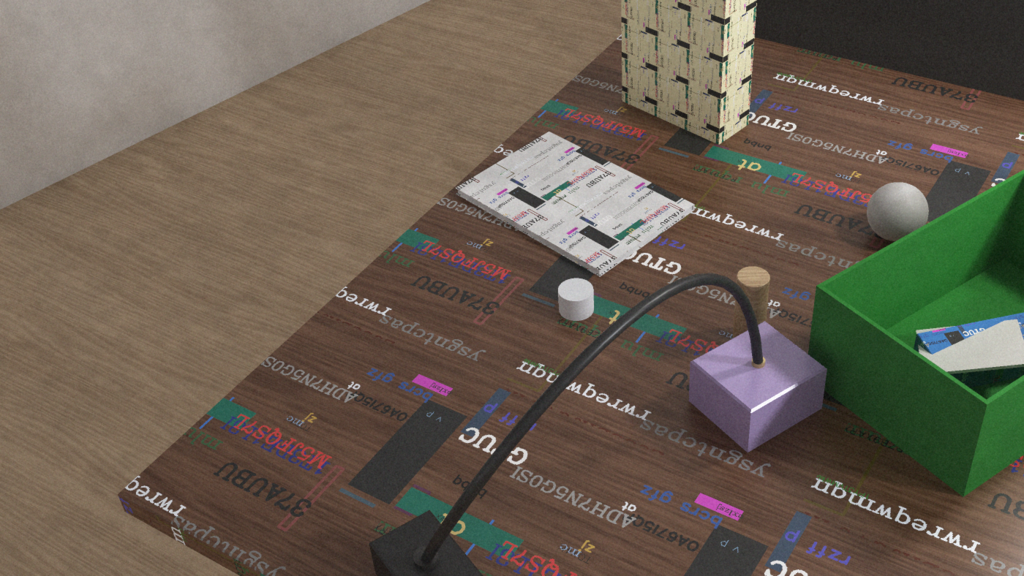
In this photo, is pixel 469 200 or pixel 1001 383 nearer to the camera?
pixel 1001 383

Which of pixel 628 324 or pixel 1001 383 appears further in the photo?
pixel 1001 383

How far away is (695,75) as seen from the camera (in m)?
1.55

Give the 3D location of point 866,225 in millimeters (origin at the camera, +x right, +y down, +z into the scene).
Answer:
(410, -72, 1441)

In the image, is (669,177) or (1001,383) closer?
(1001,383)

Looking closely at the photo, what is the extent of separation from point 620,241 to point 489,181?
7.98 inches

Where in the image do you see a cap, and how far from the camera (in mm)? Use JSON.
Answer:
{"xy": [576, 299], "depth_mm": 1332}

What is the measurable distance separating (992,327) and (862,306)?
12.7 cm

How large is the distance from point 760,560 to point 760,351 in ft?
0.65

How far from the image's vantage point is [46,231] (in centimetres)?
307.3

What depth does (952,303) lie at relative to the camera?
52.18 inches

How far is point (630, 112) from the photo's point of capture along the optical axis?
1.66 meters

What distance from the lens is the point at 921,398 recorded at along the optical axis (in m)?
1.12

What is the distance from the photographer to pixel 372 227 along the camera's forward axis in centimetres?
299.6

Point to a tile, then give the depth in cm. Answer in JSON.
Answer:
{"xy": [981, 350], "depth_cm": 119.6}

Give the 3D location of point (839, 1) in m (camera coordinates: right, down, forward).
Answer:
(0.478, -0.419, 1.818)

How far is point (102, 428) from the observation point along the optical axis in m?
2.54

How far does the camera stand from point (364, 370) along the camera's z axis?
1.31 meters

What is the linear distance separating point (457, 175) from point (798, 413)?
2020 mm
